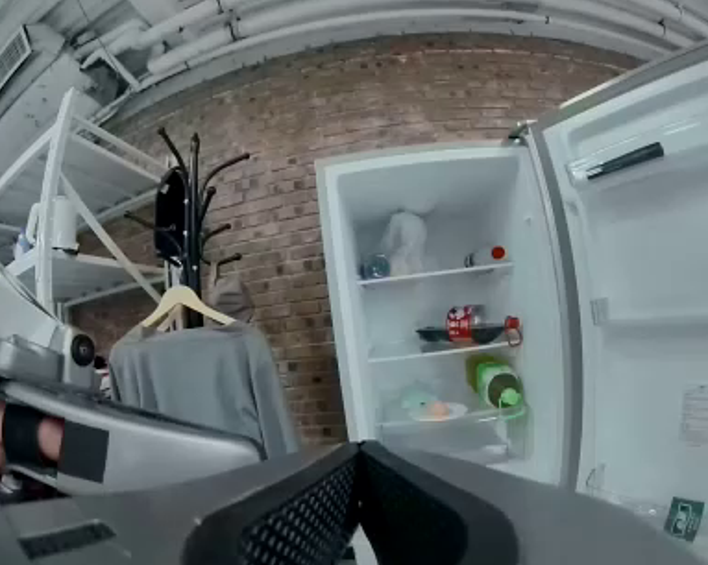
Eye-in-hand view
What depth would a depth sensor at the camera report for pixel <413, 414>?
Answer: 673 mm.
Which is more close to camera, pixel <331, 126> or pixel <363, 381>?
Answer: Pixel <363, 381>.
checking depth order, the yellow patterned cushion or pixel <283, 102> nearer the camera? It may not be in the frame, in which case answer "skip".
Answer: skip
